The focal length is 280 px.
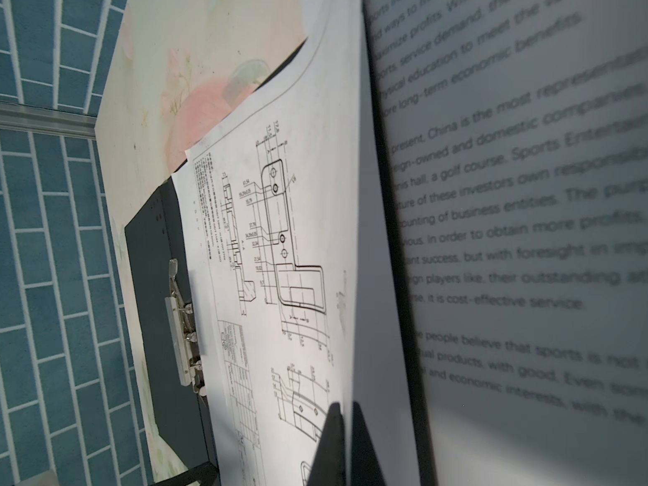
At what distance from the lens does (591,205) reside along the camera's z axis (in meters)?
0.063

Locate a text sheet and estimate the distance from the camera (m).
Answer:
[562,253], 0.068 m

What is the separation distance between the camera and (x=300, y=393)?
14.8 centimetres

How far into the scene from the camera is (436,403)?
9.5 centimetres

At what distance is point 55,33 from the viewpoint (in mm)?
397

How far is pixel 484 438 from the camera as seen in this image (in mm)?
84

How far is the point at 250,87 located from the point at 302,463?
0.201m

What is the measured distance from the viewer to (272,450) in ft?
0.584

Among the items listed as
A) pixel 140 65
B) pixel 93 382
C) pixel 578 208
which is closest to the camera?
pixel 578 208

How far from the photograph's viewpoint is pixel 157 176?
309 mm

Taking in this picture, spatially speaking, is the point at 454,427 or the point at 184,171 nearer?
the point at 454,427

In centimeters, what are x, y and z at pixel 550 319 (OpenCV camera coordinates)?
(6.1, 1.9, 7.0)

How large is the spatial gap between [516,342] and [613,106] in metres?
0.059

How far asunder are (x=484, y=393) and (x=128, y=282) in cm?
56.6

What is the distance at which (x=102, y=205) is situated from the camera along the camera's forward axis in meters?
0.602

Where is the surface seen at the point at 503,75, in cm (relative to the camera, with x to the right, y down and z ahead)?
(4.9, -4.3, 7.4)

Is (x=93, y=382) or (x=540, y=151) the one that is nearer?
(x=540, y=151)

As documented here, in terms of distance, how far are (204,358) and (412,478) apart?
0.199 m
